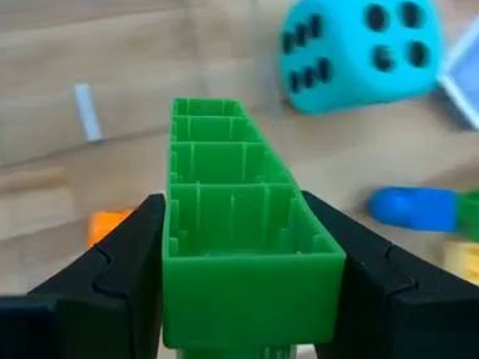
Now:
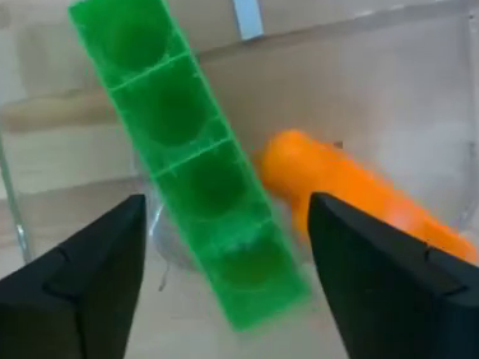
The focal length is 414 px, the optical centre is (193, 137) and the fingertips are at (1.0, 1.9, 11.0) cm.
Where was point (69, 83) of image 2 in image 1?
out of view
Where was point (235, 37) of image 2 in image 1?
[83, 139]
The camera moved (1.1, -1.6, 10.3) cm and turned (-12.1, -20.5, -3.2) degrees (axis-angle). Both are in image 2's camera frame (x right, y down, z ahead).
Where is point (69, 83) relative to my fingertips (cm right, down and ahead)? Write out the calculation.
Same point in image 1: out of view, so can't triangulate
Depth ≈ 18.7 cm
Right of the camera = (x - centre x) × depth / focal length = (69 - 193) × 18.7 / 414 = -5.6 cm
Down from the camera = (y - centre y) × depth / focal length = (83 - 137) × 18.7 / 414 = -2.4 cm
Offset = (right, down, depth) - fingertips = (-5.6, -2.4, 18.7) - (1.0, 1.9, 11.0) = (-6.6, -4.3, 7.7) cm
If I closed now, would that point be between the fingertips? no
